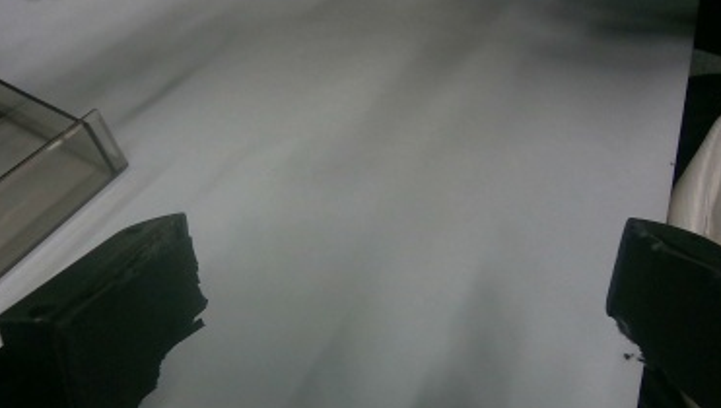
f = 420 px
The estimated depth of point (405, 282) from the camera is 150 millimetres.
The photo places point (189, 68) at a depth of 216 millimetres.
Of point (436, 379) and point (539, 218), the one sitting further away is point (539, 218).
The camera sees point (545, 238) at a depth of 165 millimetres.
In this image, the depth of point (438, 220) is roughly 167 millimetres.
